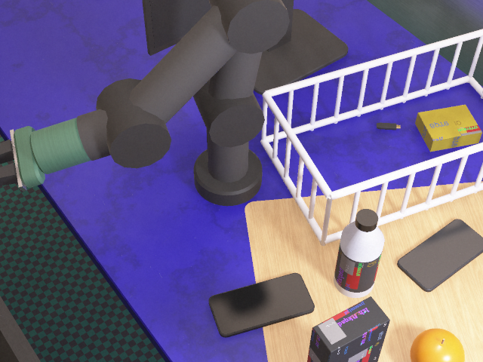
How long would a straight line from the box at (448,127) to the phone at (260,305) be in m? Reply in plain English. In the real scene, the box at (448,127) and the phone at (260,305) are separated by 0.47 m, point to point.
Can you tell how far the plug at (387,126) is from the camera in m? Reply in plain English. The image puts the plug at (387,126) at a depth of 1.38 m.
Find the real distance, not the image one, between the spot at (176,111) and the plug at (387,126). Answer in m. Reply in plain English. Measured in 3D, the distance from the spot at (176,111) to the plug at (387,126) is 0.46 m.
